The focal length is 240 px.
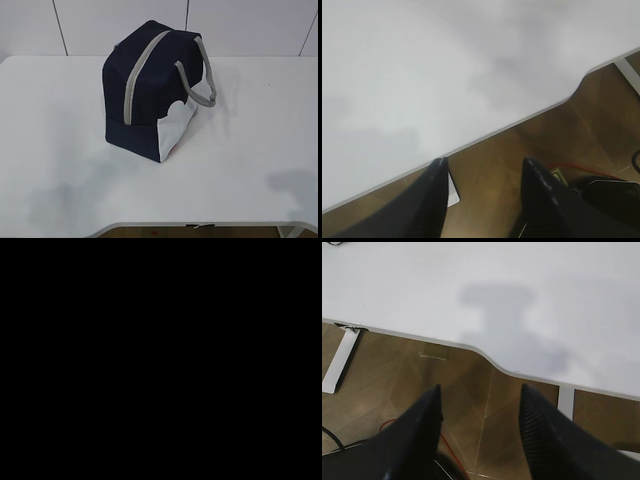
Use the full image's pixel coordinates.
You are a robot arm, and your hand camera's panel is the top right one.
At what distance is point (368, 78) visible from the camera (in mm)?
338

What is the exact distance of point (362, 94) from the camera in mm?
329

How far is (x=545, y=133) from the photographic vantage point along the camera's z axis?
3.762 feet

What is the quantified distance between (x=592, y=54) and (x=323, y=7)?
1.385ft

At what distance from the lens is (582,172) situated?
1.074m

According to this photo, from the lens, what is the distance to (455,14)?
0.377m

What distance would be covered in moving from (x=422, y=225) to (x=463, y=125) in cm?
23.6

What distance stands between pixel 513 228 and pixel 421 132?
87.0cm

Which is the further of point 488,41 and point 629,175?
point 629,175

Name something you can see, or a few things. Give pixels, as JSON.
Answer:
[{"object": "red cable", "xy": [575, 166]}]

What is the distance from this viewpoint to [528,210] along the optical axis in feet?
0.348

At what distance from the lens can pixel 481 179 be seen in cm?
108.5

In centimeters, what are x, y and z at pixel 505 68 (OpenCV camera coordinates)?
(3.4, -6.0, 33.9)

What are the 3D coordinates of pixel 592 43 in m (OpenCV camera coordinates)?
(0.158, -0.096, 0.348)

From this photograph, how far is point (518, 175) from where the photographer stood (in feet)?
3.565

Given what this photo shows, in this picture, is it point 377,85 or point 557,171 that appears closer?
point 377,85

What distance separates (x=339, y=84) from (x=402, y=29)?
120mm

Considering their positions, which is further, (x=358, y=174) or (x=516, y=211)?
(x=516, y=211)
